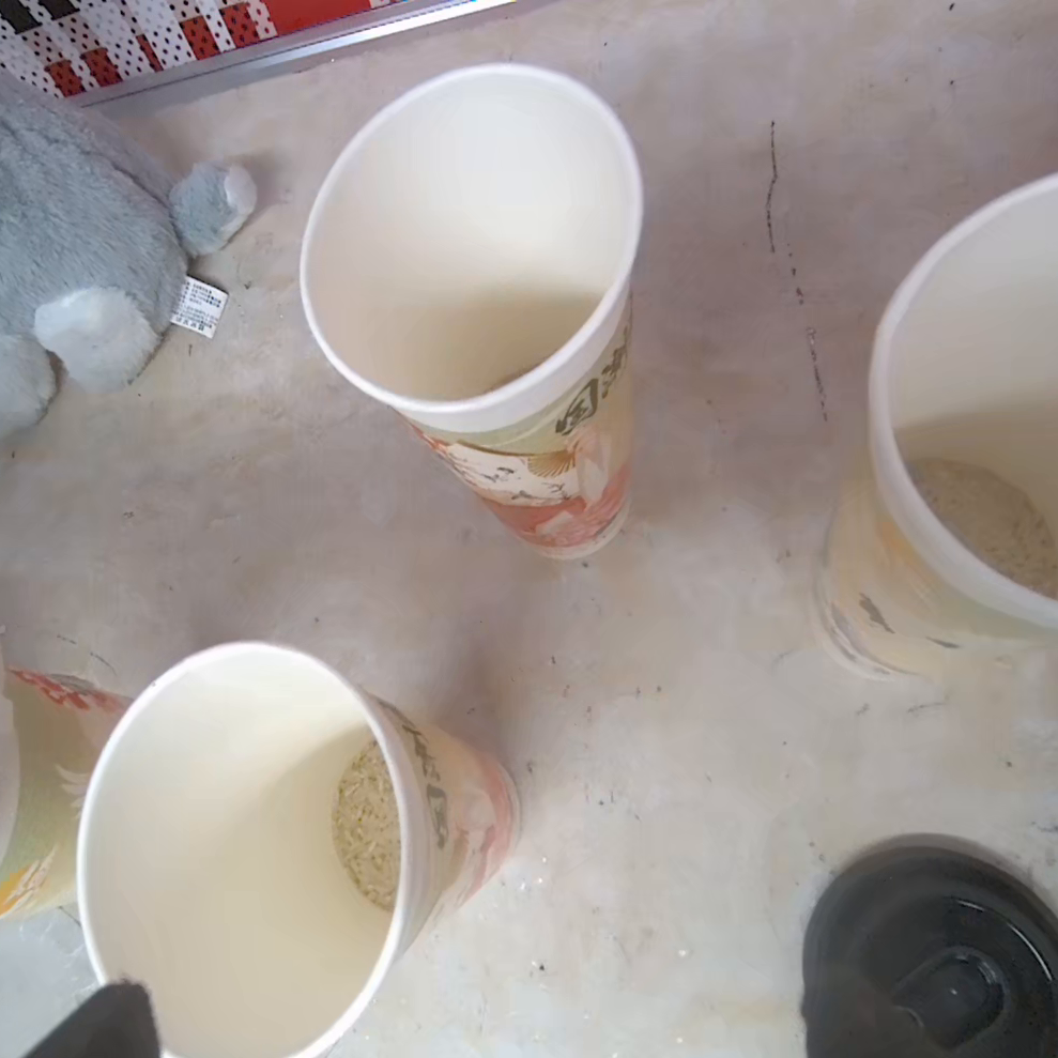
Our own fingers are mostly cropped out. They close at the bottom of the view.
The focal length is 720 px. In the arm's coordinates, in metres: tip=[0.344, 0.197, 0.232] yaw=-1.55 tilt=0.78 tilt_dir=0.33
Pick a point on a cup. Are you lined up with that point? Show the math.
Cup: pixel (474, 229)
Going straight down, the gripper lands at: (625, 908)
Offset right in the picture: about -0.025 m
Offset up in the picture: about 0.194 m
Picture right, in the arm's axes = (cos(yaw), sin(yaw)) = (cos(-1.55), sin(-1.55)) = (0.021, -1.000)
Picture up, in the arm's axes = (-sin(yaw), cos(yaw)) = (1.000, 0.021)
Move = offset right * picture right + offset up * picture up = -0.025 * (0.021, -1.000) + 0.194 * (1.000, 0.021) = (0.193, 0.029) m
New position = tip + move = (0.344, 0.197) + (0.193, 0.029) = (0.537, 0.226) m
Length of the move = sqrt(0.193^2 + 0.029^2) = 0.195 m
Lined up (within 0.02 m)? 0.195 >= 0.02, so no
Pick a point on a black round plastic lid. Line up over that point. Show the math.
Black round plastic lid: pixel (923, 916)
Going straight down, the gripper lands at: (625, 908)
Offset right in the picture: about 0.105 m
Offset up in the picture: about 0.002 m
Picture right, in the arm's axes = (cos(yaw), sin(yaw)) = (cos(-1.55), sin(-1.55)) = (0.021, -1.000)
Picture up, in the arm's axes = (-sin(yaw), cos(yaw)) = (1.000, 0.021)
Move = offset right * picture right + offset up * picture up = 0.105 * (0.021, -1.000) + 0.002 * (1.000, 0.021) = (0.004, -0.105) m
New position = tip + move = (0.344, 0.197) + (0.004, -0.105) = (0.348, 0.092) m
Length of the move = sqrt(0.004^2 + (-0.105)^2) = 0.105 m
Lined up before moving (within 0.02 m)? 0.105 >= 0.02, so no
